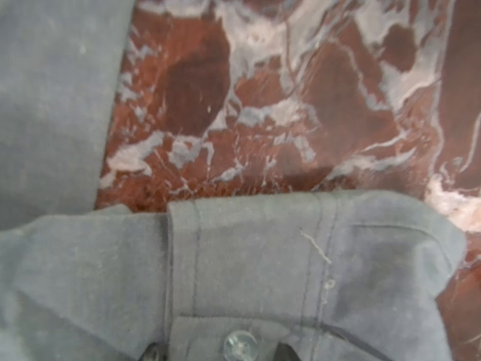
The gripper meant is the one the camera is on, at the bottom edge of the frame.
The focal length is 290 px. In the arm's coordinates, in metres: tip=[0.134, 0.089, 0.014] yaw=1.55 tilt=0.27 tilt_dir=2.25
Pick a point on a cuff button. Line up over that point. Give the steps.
Cuff button: at (240, 349)
Where the gripper would land: (212, 358)
Gap right in the image ~ 0.009 m
Gap up in the image ~ 0.004 m
Image right, in the arm's axes = (cos(yaw), sin(yaw)) = (cos(1.55), sin(1.55)) = (0.021, 1.000)
Image up, in the arm's axes = (-sin(yaw), cos(yaw)) = (-1.000, 0.021)
Move = gap right * image right + gap up * image up = 0.009 * (0.021, 1.000) + 0.004 * (-1.000, 0.021) = (-0.004, 0.009) m
Target = tip + move = (0.134, 0.089) + (-0.004, 0.009) = (0.130, 0.098) m
Length of the move = sqrt((-0.004)**2 + 0.009**2) = 0.010 m
Lined up to begin with (within 0.02 m)? 0.010 < 0.02, so yes
